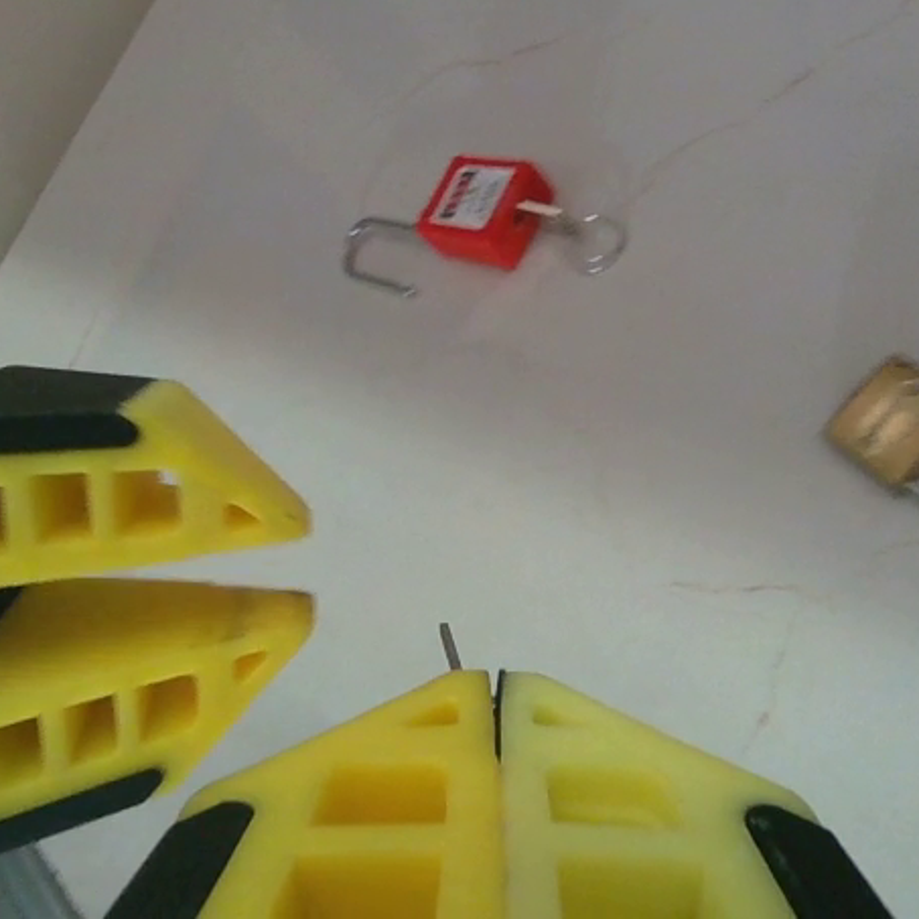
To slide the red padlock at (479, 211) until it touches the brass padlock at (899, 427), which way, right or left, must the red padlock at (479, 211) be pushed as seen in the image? Right.
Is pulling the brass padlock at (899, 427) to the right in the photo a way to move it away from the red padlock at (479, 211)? Yes.
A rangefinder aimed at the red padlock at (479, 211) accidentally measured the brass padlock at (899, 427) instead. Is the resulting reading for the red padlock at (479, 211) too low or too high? Too low.
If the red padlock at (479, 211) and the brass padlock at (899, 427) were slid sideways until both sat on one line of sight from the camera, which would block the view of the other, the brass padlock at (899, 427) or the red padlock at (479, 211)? The brass padlock.
